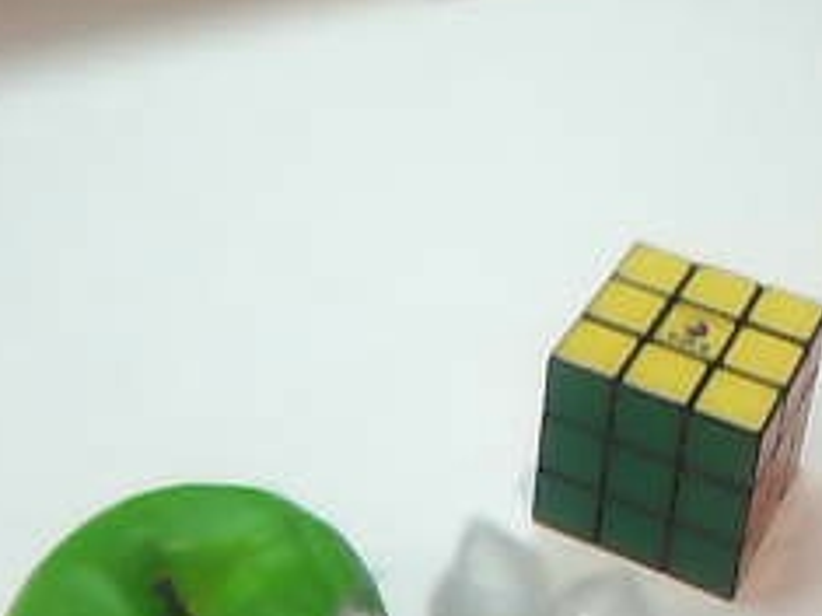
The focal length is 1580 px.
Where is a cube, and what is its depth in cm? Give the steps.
Location: (680, 379)
Opposite edges: (623, 554), (723, 270)
Apparent size = sqrt((723 - 623)^2 + (554 - 270)^2) = 301 px
Physical size ≈ 7.7 cm
Distance = focal length * physical size / apparent size = 1580 * 7.7 / 301 = 40.4 cm
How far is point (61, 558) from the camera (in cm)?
31.1
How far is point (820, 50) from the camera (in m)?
0.656
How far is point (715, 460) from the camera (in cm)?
38.3
